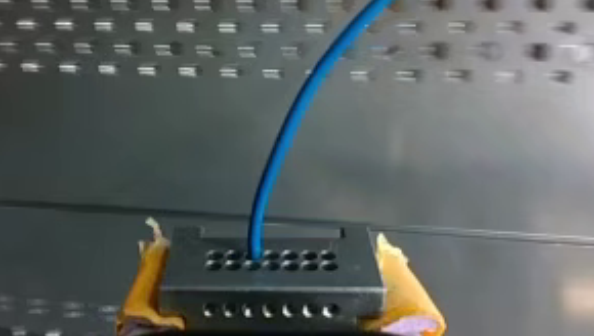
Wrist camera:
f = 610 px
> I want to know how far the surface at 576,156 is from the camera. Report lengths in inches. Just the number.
10.6
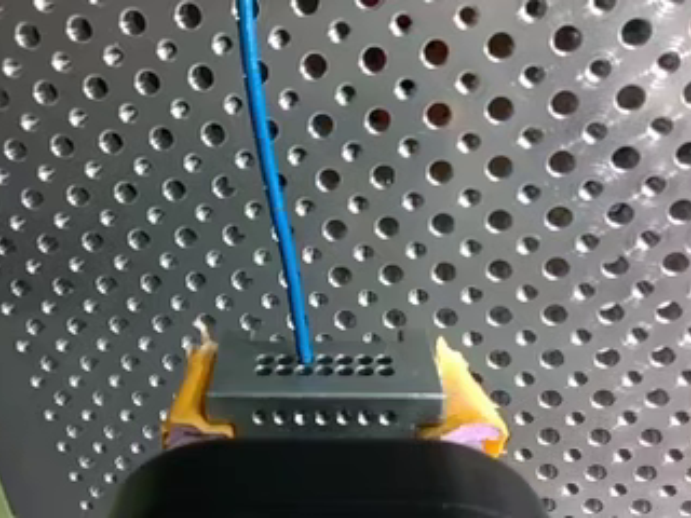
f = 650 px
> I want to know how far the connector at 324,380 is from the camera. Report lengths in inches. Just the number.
4.3
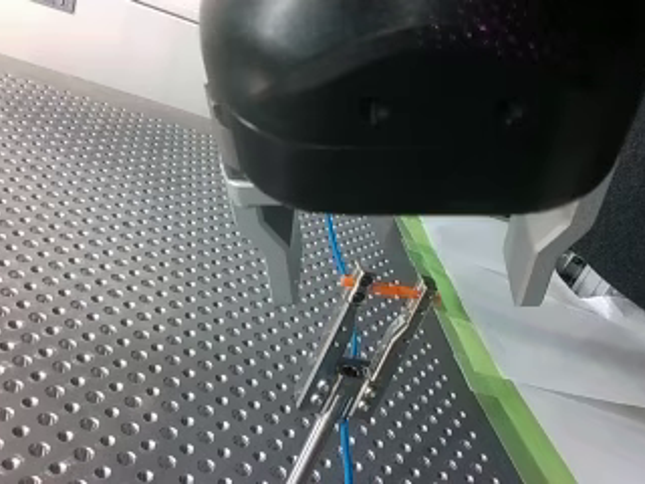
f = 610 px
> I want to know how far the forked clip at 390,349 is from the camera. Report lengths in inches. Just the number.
8.7
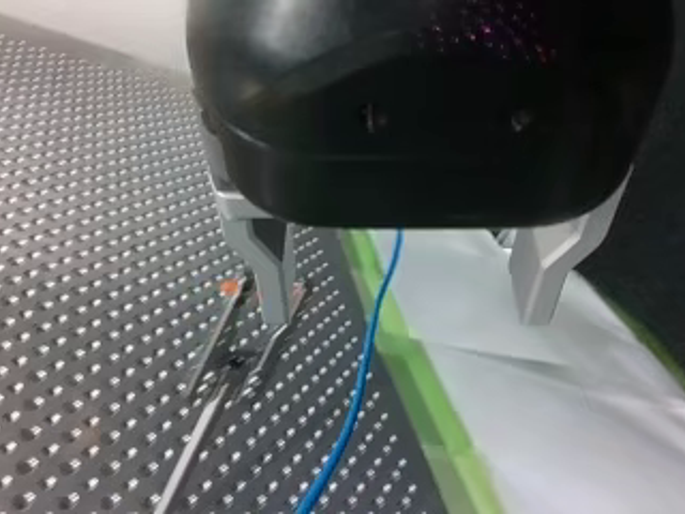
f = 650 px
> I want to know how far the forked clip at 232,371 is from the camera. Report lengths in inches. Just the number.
17.3
